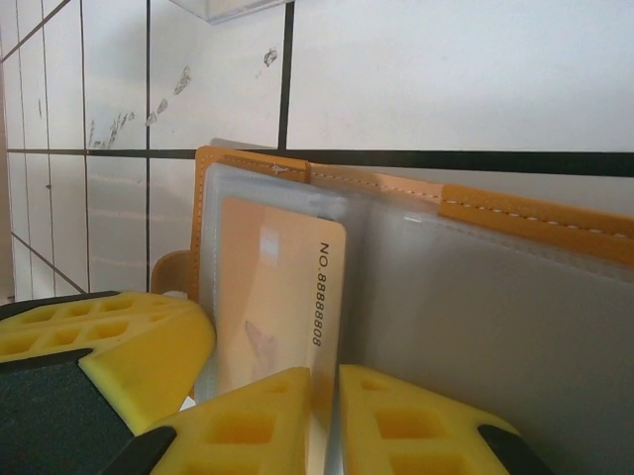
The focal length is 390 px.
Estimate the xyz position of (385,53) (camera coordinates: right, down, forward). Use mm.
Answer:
(16, -44, 92)

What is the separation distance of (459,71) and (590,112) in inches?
1.03

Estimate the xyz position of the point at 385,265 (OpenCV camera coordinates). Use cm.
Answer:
(1.5, 0.5, 8.6)

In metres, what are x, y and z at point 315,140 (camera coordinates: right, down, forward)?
(0.000, -0.029, 0.110)

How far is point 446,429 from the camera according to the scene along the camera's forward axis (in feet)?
0.206

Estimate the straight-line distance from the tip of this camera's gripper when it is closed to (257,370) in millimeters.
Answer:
28

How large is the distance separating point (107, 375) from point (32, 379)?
0.017m

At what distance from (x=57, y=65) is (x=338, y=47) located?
0.283 m

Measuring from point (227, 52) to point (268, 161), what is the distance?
0.159 feet

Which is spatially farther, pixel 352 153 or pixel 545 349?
pixel 352 153

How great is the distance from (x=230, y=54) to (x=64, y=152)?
22.3cm

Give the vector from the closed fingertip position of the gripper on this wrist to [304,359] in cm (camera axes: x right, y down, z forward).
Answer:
(-0.5, -0.5, 0.3)

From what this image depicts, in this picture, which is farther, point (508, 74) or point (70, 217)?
point (70, 217)

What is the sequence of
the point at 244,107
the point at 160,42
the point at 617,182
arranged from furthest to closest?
1. the point at 160,42
2. the point at 244,107
3. the point at 617,182

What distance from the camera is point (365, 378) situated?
0.081 metres

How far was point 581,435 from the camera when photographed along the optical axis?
0.211 ft

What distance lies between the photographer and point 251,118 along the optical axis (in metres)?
0.130

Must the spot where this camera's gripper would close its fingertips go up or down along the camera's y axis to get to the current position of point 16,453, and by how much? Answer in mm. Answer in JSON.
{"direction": "down", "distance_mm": 19}

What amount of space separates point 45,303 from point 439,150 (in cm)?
13.9

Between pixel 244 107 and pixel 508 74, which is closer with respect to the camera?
pixel 508 74

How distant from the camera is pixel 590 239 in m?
0.062

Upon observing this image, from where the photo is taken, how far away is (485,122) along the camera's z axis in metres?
0.077

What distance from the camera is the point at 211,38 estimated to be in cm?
14.3

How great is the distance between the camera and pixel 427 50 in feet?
0.278

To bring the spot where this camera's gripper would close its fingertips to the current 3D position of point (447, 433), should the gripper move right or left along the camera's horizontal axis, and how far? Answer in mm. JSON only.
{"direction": "right", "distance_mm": 19}

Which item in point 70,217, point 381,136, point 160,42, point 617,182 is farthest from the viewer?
point 70,217

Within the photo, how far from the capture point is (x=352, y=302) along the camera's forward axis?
0.092m
